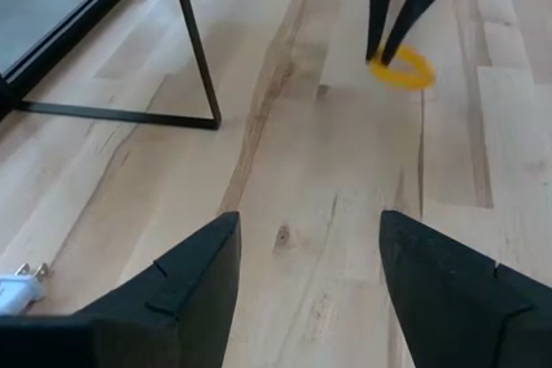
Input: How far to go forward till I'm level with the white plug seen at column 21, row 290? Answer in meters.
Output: The white plug seen at column 21, row 290 lies ahead of the gripper tips, along the gripper axis, by 0.097 meters.
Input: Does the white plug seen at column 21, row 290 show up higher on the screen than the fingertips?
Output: No.
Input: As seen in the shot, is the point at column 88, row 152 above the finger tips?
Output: Yes.
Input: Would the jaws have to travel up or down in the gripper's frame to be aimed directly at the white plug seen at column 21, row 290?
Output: In the gripper frame, pointing straight at the white plug seen at column 21, row 290 requires the gripper to move down.
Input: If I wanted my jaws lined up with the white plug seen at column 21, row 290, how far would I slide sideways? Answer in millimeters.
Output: The off-center distance of the white plug seen at column 21, row 290 from the gripper centerline is 154 millimeters to the left.
